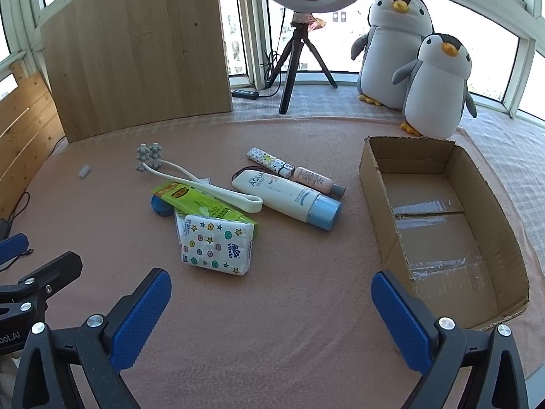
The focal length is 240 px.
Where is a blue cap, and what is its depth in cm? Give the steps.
Location: (323, 213)
Edge pixels: (311, 207), (337, 217)
Size in the image = √((337 − 311)² + (217 − 207)²) = 28 px
True size ≈ 3.3 cm
Distance = focal length × true size ÷ size in the image = 240 × 3.3 ÷ 28 = 28.3 cm
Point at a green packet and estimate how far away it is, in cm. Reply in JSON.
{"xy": [183, 197], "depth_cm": 30.2}
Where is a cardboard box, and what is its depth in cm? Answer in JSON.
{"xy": [446, 239], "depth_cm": 24.8}
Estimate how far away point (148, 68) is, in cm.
42.7
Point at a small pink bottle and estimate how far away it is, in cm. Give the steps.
Location: (304, 176)
Edge pixels: (294, 171), (344, 193)
Size in the image = √((344 − 294)² + (193 − 171)²) = 55 px
True size ≈ 7.4 cm
Distance = focal length × true size ÷ size in the image = 240 × 7.4 ÷ 55 = 32.3 cm
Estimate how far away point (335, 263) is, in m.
0.254
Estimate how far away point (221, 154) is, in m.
0.395
